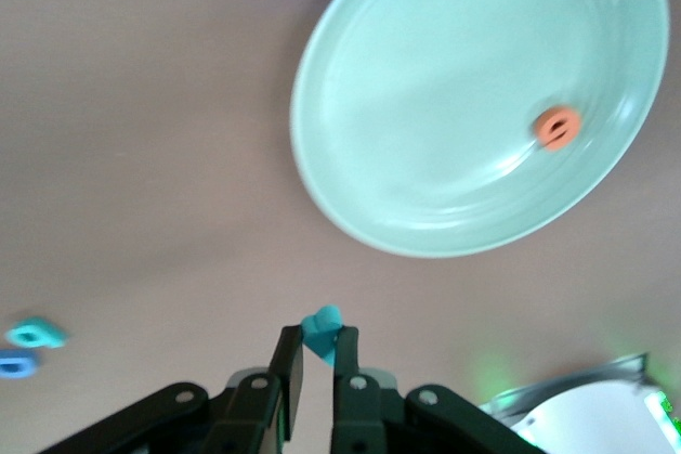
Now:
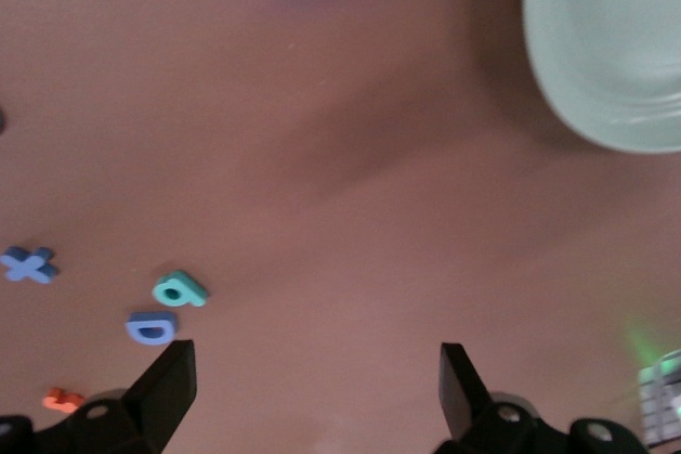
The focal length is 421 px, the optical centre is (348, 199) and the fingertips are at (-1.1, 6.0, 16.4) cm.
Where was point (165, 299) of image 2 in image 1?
[21, 341]
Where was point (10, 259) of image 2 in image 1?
out of view
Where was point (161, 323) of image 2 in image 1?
[18, 360]
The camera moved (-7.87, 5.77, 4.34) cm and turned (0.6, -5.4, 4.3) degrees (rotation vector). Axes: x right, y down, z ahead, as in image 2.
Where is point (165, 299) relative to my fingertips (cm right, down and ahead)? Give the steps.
Same point in image 1: (21, 341)
Lens distortion: small
With the camera's turn undone = (21, 341) rotated by (-0.6, 5.4, -4.3) degrees = (90, 358)
Disparity in x = 90 − 165 = -75 px
Pixels from centre = 90 − 348 = -258 px
Depth = (focal length × move right − pixels from centre × move ahead) ÷ disparity = (421 × (-7.87) − (-258) × 4.34) ÷ (-75) = (-3313.27 − (-1119.72)) ÷ (-75) = -2193.55 ÷ (-75) = 29.2 cm
Right of the camera = (x − centre x) × depth ÷ focal length = (165 − 348) × 29.2 ÷ 421 = -12.7 cm
Down from the camera = (y − centre y) × depth ÷ focal length = (299 − 199) × 29.2 ÷ 421 = 6.9 cm
Offset = (right, down, depth) − fingertips = (-12.7, 6.9, 29.2) − (-1.1, 6.0, 16.4) = (-11.6, 0.9, 12.8) cm
If I closed now, would that point be between the fingertips? no
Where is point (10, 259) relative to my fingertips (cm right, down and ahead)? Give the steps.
Same point in image 1: out of view, so can't triangulate
Depth ≈ 25.3 cm
Right of the camera ≈ -20.7 cm
Down from the camera ≈ 3.6 cm
Offset = (right, down, depth) − fingertips = (-20.7, 3.6, 25.3) − (-1.1, 6.0, 16.4) = (-19.6, -2.4, 8.9) cm
If I closed now, would that point be between the fingertips? no
